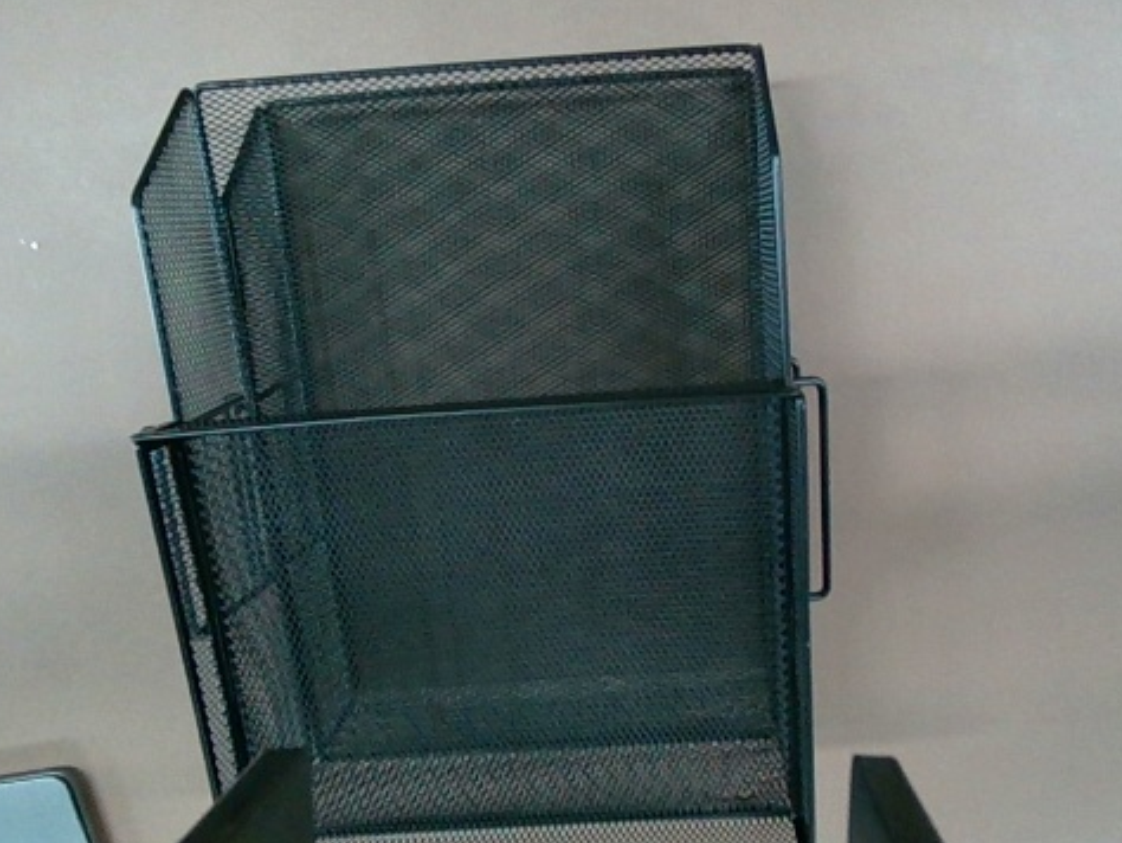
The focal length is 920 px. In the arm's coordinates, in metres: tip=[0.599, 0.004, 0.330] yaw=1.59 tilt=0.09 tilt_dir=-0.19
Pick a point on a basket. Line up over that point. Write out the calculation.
Basket: pixel (479, 465)
Where the gripper would land: (634, 433)
Error right in the image ≈ -0.083 m
Error up in the image ≈ -0.017 m
Image right, in the arm's axes = (cos(yaw), sin(yaw)) = (cos(1.59), sin(1.59)) = (-0.019, 1.000)
Image up, in the arm's axes = (-sin(yaw), cos(yaw)) = (-1.000, -0.019)
Move = error right * image right + error up * image up = -0.083 * (-0.019, 1.000) + (-0.017) * (-1.000, -0.019) = (0.019, -0.083) m
Goal = tip + move = (0.599, 0.004) + (0.019, -0.083) = (0.618, -0.079) m
Length of the move = sqrt(0.019^2 + (-0.083)^2) = 0.085 m
Lined up before the move (within 0.02 m)? 0.085 >= 0.02, so no
